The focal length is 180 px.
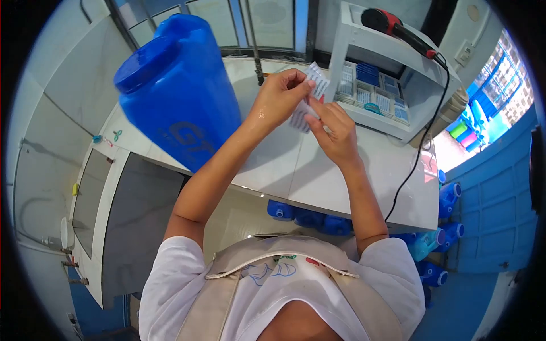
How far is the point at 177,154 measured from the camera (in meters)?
0.333

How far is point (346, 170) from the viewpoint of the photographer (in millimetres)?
284

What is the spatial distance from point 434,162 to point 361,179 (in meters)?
0.574

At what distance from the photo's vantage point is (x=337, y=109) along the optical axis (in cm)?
25.0

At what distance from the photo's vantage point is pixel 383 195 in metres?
0.488

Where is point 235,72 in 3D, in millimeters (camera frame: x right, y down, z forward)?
(-191, -443, 689)

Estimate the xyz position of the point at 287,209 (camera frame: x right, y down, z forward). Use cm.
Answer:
(5.8, 22.5, 98.0)

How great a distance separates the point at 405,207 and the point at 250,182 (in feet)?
1.719

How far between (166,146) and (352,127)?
1.126ft

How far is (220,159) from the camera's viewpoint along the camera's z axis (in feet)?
0.792

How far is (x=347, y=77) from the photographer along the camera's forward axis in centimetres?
55.4

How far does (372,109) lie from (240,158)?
1.602 feet

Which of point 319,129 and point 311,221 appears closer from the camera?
point 319,129

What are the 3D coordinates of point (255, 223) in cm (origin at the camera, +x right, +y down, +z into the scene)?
(-24.7, 62.2, 196.2)

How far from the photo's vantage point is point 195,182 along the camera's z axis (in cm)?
25.7

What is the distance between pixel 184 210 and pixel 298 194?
33.4 centimetres

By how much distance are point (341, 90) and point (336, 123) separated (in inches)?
15.08

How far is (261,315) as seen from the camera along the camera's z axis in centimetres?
14.1

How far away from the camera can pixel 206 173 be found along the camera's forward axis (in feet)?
0.819
